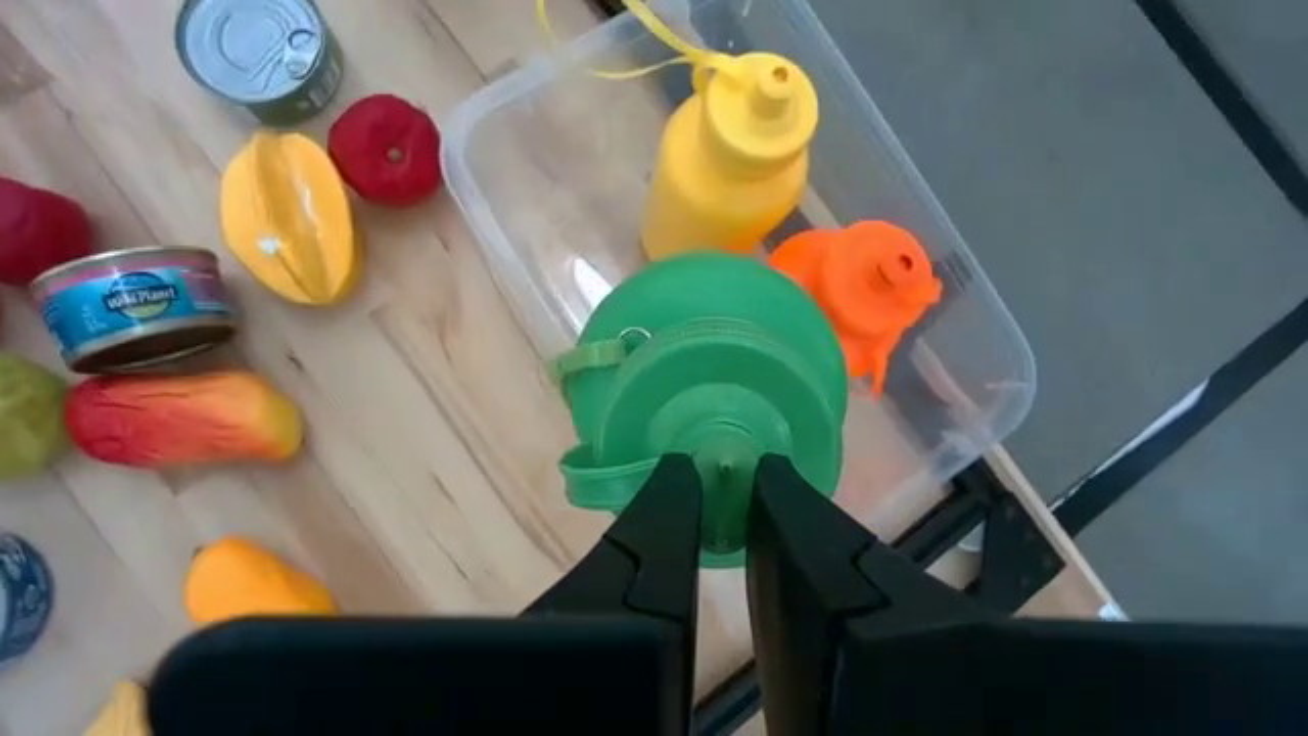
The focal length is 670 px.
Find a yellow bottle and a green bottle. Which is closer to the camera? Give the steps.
Yellow bottle: at (728, 152), depth ≈ 28.0 cm
Green bottle: at (704, 399), depth ≈ 11.8 cm
Depths: 11.8 < 28.0
Answer: green bottle
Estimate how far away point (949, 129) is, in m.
1.440
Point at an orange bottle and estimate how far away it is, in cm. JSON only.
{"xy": [879, 277], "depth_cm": 26.9}
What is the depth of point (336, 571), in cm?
40.8
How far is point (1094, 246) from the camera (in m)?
1.452
